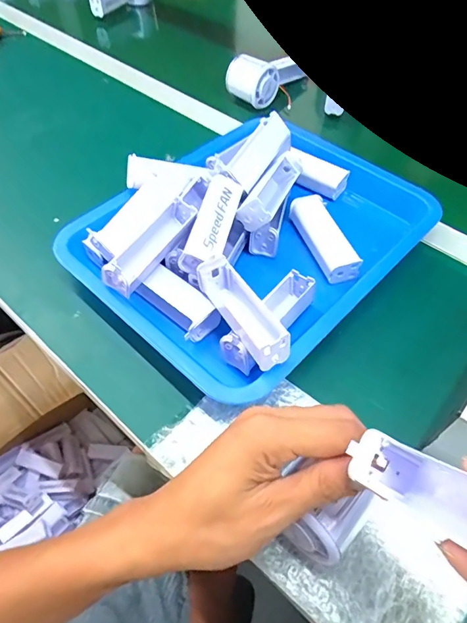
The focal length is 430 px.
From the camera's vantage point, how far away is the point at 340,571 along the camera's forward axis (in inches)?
10.98

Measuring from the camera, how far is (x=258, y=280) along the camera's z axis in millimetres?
436

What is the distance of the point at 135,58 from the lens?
974 mm

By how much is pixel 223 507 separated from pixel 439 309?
29.4cm

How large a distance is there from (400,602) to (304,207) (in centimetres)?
35.3

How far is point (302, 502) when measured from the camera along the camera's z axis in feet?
0.726

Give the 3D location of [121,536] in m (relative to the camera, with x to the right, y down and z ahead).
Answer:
(-0.063, 0.126, 0.241)

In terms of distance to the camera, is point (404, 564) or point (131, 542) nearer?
point (131, 542)

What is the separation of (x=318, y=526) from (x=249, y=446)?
72mm

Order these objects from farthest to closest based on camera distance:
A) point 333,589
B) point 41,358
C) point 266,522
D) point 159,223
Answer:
1. point 41,358
2. point 159,223
3. point 333,589
4. point 266,522

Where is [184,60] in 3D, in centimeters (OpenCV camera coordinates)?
(-11.9, -60.6, 104.3)

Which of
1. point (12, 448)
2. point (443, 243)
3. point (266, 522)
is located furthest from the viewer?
point (12, 448)

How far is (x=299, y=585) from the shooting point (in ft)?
0.898

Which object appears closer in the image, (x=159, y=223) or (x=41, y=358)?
(x=159, y=223)

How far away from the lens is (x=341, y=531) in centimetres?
26.1

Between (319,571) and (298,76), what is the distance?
2.256ft

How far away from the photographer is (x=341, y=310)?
36.9 centimetres

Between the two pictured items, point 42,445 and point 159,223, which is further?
point 42,445

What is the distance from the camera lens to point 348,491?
22.3 centimetres

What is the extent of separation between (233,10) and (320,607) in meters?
1.451

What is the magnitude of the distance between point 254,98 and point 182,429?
19.72 inches

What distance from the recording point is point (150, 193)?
0.433 m

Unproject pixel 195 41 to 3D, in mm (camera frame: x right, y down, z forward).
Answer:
(-92, -644, 1030)
